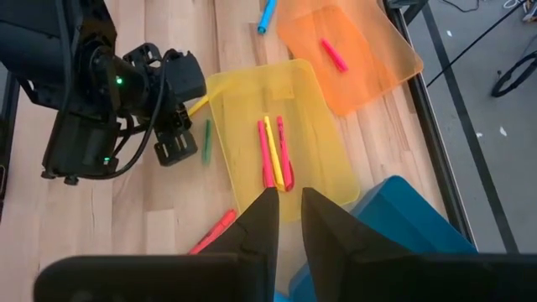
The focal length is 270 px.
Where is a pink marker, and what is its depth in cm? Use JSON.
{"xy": [340, 63], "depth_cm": 54.9}
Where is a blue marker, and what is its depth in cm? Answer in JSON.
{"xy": [265, 19], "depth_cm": 55.0}
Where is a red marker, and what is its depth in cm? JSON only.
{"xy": [228, 215], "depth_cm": 43.0}
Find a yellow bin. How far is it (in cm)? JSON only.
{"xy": [271, 91], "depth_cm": 51.8}
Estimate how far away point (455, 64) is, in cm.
174.7
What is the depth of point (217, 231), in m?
0.42
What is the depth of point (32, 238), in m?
0.39
